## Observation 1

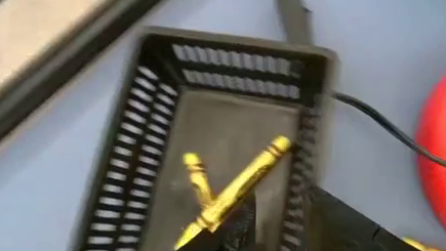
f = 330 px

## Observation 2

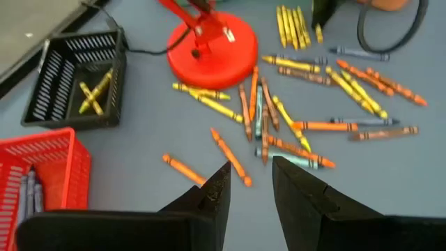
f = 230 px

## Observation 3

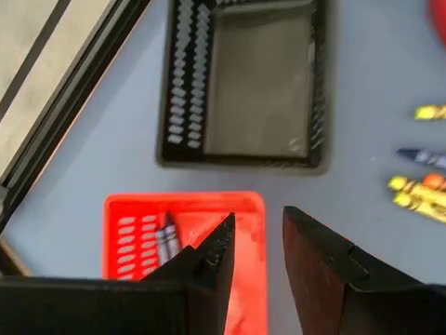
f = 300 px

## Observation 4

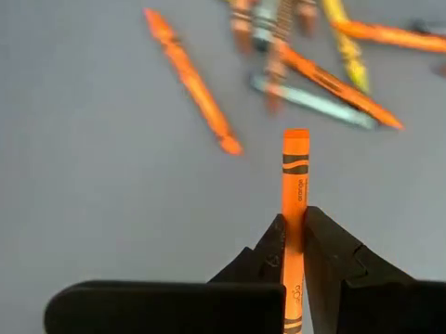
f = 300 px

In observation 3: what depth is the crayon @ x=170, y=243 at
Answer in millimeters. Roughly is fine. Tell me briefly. 245 millimeters.
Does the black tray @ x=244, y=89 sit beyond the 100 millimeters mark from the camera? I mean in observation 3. Yes
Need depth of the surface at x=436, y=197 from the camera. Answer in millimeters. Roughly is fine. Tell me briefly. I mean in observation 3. I'd estimate 192 millimeters.
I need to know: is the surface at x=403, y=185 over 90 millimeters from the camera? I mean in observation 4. Yes
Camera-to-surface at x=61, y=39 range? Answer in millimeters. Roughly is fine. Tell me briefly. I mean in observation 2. About 344 millimeters from the camera.
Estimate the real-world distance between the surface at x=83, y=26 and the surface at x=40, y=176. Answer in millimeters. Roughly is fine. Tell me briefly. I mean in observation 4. ~89 millimeters
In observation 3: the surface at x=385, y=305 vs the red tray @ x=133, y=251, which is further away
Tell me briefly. The red tray @ x=133, y=251 lies farther out.
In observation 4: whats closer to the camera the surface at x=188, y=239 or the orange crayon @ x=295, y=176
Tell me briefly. Pretty sure it's the orange crayon @ x=295, y=176.
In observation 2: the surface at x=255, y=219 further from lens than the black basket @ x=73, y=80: No
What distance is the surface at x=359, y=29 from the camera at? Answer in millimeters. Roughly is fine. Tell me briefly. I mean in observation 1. Estimated at 222 millimeters.
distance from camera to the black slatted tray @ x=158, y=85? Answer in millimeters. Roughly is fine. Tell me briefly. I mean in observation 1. It's 212 millimeters away.
